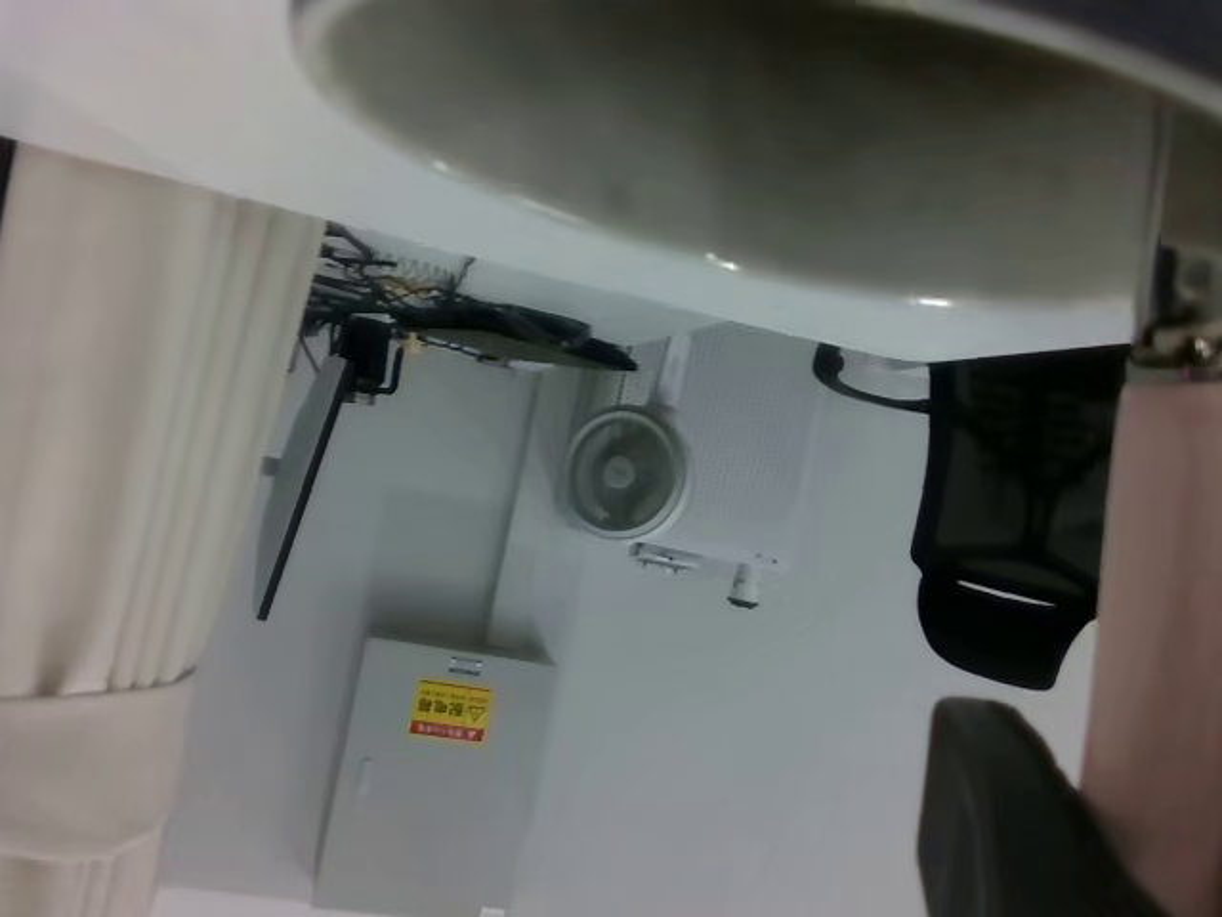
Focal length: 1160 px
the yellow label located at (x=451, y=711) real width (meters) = 0.20
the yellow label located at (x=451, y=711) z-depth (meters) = 3.00
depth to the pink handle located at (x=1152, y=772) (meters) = 0.12
